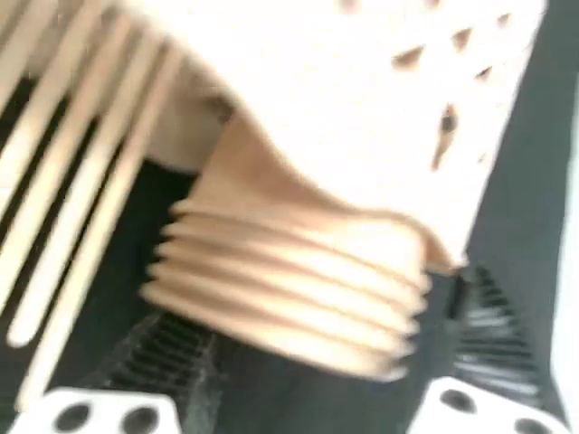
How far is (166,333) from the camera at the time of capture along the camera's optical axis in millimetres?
93

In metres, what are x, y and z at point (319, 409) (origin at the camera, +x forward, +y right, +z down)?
(0.222, 0.019, 0.107)

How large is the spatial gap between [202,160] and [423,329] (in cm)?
21.5

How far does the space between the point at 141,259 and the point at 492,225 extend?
271 mm

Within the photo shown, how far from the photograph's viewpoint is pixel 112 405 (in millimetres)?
74

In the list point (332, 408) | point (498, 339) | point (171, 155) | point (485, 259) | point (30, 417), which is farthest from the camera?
point (485, 259)

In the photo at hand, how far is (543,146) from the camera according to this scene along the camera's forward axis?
33.8cm

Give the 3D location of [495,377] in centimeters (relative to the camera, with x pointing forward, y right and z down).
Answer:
(8.5, 4.3, 3.4)

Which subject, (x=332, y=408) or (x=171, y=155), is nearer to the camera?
(x=171, y=155)

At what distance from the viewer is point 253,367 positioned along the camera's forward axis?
0.187m

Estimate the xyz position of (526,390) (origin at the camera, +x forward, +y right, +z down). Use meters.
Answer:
(0.083, 0.049, 0.036)

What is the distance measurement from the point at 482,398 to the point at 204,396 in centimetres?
5.5

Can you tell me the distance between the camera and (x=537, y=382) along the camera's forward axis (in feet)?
0.275

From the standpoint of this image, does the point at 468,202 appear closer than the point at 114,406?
No

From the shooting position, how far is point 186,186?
14.3cm

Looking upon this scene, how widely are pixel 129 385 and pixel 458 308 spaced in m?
0.076

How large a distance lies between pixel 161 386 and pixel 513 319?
0.079 m

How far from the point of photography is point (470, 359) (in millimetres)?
88

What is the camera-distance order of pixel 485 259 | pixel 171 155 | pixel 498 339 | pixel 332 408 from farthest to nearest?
pixel 485 259
pixel 332 408
pixel 171 155
pixel 498 339

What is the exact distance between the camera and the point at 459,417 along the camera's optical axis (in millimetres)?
75

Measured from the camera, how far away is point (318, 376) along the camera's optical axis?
219mm

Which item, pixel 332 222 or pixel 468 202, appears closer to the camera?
pixel 332 222

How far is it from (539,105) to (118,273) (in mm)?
343
